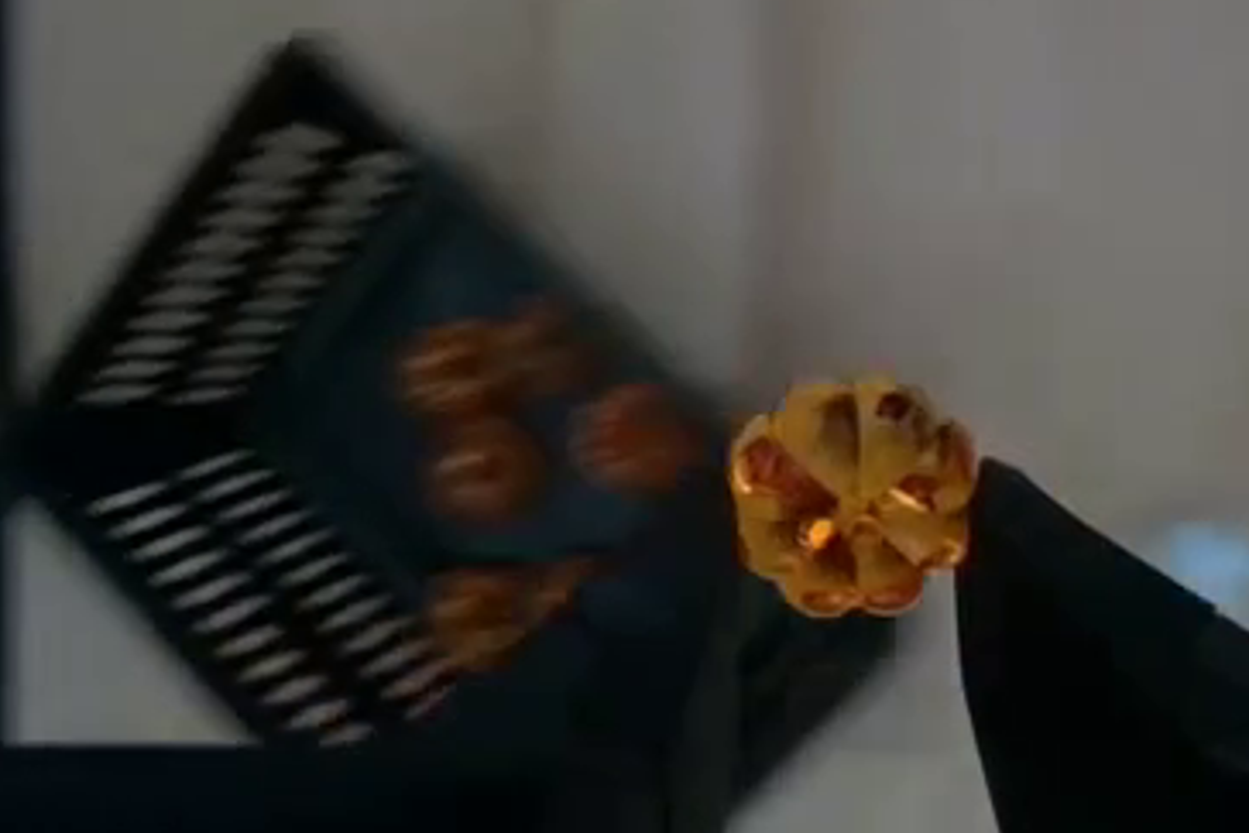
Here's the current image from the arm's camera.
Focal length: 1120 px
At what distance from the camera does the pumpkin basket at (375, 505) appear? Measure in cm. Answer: 25.5 centimeters
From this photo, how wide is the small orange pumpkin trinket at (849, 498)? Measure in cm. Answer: 2.1 centimeters
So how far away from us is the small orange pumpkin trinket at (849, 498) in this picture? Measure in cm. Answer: 9.9 centimeters
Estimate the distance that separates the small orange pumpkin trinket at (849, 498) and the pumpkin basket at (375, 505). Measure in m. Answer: 0.183 meters
